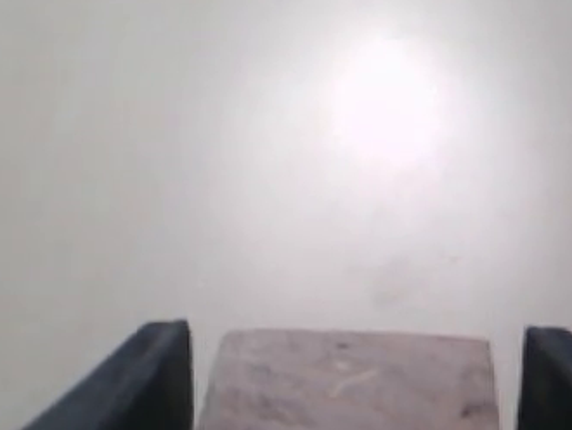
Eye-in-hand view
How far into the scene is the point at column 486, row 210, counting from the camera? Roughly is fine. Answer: Approximately 0.50 m
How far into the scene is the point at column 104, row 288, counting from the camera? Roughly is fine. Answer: Approximately 0.47 m
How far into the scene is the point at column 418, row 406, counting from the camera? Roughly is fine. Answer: Approximately 0.11 m
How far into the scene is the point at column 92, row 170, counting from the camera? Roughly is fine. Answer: Approximately 0.55 m
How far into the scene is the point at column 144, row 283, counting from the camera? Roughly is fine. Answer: Approximately 0.47 m
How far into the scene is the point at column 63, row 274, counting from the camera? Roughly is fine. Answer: Approximately 0.48 m
